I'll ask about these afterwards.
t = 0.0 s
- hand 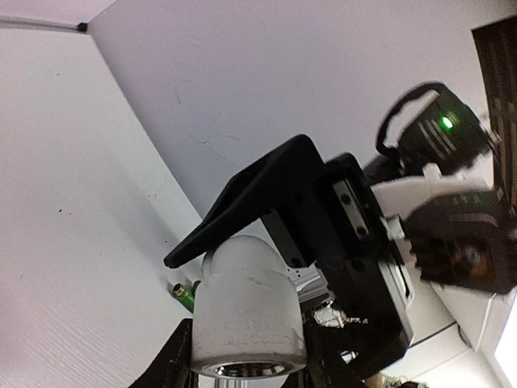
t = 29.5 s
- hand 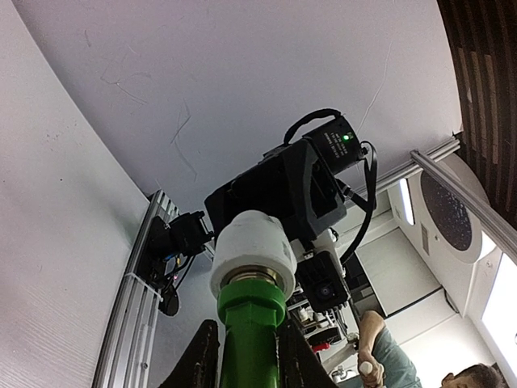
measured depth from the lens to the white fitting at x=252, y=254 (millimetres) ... 108
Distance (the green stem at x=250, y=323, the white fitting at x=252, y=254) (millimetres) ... 29
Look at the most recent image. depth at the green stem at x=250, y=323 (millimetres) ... 86
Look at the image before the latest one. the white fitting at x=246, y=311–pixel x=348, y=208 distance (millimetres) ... 90
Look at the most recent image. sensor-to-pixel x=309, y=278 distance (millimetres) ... 225
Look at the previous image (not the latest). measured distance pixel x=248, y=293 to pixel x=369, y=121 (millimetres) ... 691
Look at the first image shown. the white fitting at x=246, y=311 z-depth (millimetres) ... 73
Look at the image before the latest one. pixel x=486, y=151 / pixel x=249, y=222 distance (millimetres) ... 155
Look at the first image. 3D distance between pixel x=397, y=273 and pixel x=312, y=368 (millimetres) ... 93
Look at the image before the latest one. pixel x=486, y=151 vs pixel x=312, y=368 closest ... pixel x=312, y=368
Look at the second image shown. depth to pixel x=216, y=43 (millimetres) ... 557
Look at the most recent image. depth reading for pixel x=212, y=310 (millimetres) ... 715
